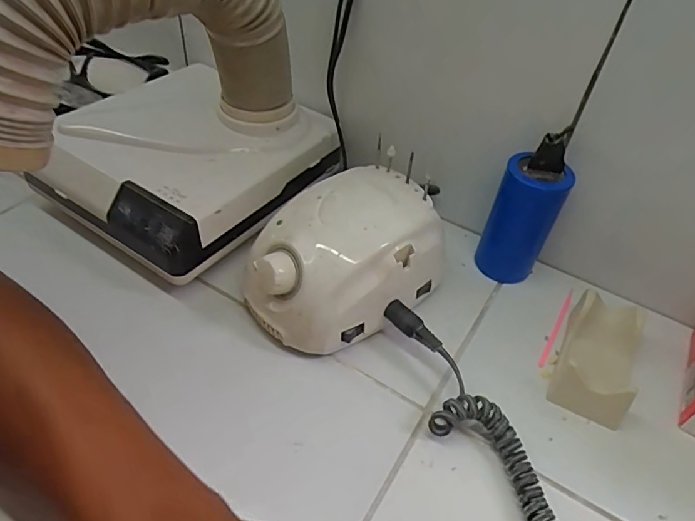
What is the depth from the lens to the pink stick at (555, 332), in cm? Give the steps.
Edge pixels: (571, 290), (539, 367)
Actual size across the line of sight ≈ 6.6 cm
Apparent size = √((571 - 539)² + (367 - 290)²) = 83 px
Focal length ≈ 490 px
Depth = focal length × actual size / apparent size = 490 × 6.6 / 83 = 39.0 cm
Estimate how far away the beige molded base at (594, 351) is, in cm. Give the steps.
Edge pixels: (624, 304), (587, 419)
Actual size across the line of sight ≈ 8.6 cm
Apparent size = √((624 - 587)² + (419 - 304)²) = 121 px
Depth = focal length × actual size / apparent size = 490 × 8.6 / 121 = 34.8 cm
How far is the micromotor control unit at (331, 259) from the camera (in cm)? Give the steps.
Edge pixels: (254, 318), (431, 197)
Actual size across the line of sight ≈ 15.7 cm
Apparent size = √((431 - 254)² + (318 - 197)²) = 214 px
Depth = focal length × actual size / apparent size = 490 × 15.7 / 214 = 35.9 cm
